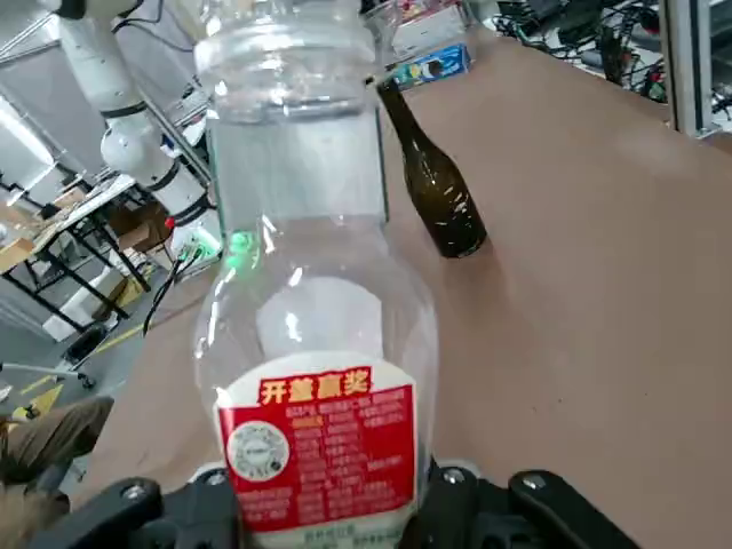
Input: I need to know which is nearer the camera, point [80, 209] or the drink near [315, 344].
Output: The drink near [315, 344].
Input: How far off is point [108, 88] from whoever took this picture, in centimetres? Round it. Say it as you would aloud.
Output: Ninety-three centimetres.
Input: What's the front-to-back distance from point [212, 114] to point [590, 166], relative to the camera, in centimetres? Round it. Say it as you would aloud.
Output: Sixty-two centimetres.
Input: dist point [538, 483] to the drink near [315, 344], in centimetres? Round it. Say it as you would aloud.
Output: Six centimetres.
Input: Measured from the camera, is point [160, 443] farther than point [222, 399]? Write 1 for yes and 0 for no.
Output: 1
